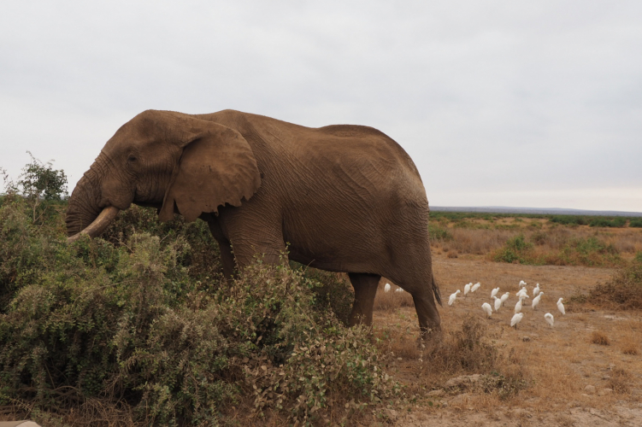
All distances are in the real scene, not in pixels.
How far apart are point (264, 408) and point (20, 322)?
2088 mm

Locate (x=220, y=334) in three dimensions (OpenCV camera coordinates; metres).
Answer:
(-0.92, 1.12, 4.22)

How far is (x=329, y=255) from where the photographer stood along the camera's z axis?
596cm

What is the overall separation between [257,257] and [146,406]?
1906mm

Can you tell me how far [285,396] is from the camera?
3.82 metres

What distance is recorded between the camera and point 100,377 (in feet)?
12.0

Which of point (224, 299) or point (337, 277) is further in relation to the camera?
point (337, 277)

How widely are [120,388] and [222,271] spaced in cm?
276

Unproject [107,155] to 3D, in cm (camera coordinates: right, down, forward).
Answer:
(-246, -67, 525)

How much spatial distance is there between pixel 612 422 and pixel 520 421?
3.04 ft

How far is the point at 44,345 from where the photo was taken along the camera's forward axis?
3.56 m

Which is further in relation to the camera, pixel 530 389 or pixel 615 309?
pixel 615 309

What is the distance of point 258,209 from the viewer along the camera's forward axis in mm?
5456

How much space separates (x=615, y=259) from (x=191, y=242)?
15.5 meters

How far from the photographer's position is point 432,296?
6414 millimetres

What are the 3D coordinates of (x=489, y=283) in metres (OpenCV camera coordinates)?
(4.67, 1.96, 12.73)

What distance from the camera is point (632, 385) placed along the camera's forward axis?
5277mm

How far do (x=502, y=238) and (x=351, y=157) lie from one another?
1918 centimetres

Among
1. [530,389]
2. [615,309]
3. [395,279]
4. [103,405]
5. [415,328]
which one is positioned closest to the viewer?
[103,405]

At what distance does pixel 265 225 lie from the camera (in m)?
5.44

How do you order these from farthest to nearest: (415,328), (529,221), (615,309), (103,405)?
(529,221), (615,309), (415,328), (103,405)

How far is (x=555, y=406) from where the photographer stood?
180 inches

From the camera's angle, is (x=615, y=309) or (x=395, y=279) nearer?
(x=395, y=279)
